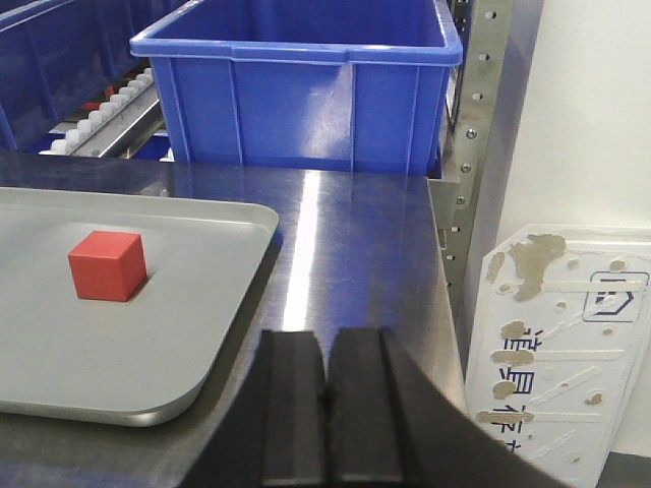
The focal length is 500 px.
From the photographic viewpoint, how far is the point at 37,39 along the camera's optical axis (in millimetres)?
693

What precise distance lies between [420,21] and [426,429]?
0.850 m

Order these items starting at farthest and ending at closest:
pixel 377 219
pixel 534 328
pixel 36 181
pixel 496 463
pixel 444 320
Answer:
pixel 534 328 → pixel 36 181 → pixel 377 219 → pixel 444 320 → pixel 496 463

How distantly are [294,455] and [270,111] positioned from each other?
52.1 centimetres

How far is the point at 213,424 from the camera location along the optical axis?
0.861 feet

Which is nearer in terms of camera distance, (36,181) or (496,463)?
(496,463)

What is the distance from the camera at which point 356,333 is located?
10.9 cm

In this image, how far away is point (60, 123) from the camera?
0.766 m

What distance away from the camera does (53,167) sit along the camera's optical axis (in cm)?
57.4

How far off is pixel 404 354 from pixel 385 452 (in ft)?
0.086

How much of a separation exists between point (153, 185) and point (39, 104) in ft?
1.028

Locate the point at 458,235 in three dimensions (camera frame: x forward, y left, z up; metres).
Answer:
(0.753, -0.198, -0.011)

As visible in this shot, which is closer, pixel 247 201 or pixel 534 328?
pixel 247 201

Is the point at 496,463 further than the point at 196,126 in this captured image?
No

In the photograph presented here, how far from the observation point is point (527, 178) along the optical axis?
75.9cm

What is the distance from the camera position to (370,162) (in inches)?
22.85

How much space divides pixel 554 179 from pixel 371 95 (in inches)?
14.66

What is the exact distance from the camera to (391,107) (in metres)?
0.542

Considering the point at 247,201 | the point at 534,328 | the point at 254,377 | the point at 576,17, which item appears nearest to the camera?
the point at 254,377

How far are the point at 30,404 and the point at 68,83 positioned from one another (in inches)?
25.80

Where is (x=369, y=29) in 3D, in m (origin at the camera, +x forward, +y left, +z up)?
(0.907, -0.079, 0.354)

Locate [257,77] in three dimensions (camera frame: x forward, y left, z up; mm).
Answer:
(545, 73, 162)

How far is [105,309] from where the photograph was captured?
1.108ft
